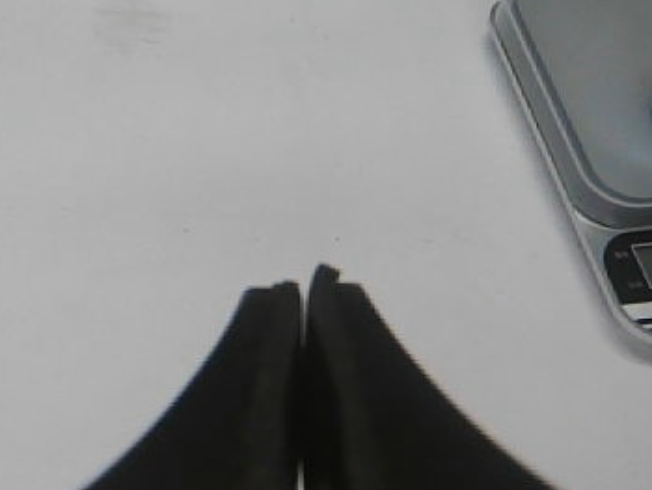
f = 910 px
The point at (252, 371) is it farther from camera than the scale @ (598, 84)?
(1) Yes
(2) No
2
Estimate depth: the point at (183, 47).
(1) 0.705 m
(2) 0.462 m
2
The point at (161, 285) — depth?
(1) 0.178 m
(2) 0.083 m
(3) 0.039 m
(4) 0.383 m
4
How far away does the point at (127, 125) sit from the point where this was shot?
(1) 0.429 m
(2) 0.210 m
1
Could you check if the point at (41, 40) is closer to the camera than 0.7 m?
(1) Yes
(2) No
1
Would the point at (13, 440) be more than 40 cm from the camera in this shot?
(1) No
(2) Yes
1
